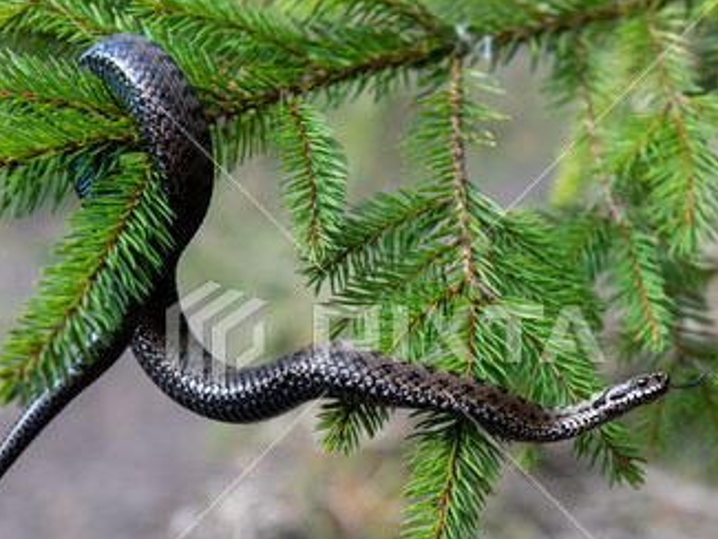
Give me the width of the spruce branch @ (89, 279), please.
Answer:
approximately 32 mm
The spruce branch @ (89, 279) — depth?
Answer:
approximately 415 mm
